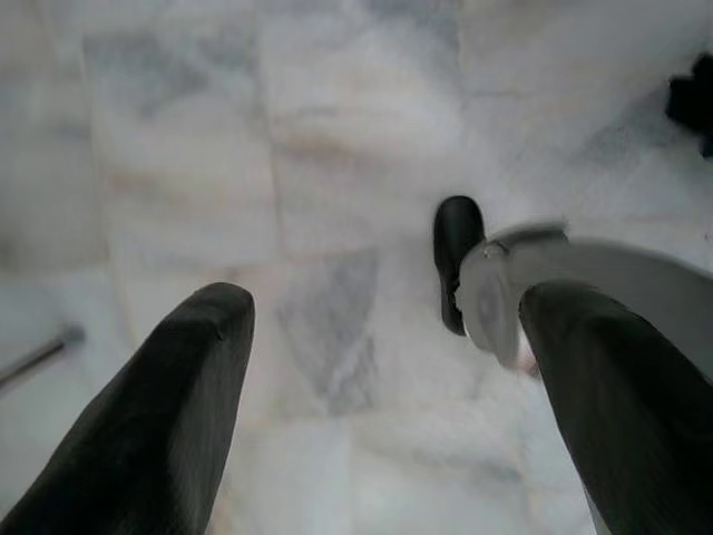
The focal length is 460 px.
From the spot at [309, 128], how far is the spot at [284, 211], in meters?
0.120
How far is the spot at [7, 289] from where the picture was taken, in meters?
0.680
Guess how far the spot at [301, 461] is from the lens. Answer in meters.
0.678
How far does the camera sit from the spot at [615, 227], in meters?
0.616
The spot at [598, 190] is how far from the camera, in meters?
0.611
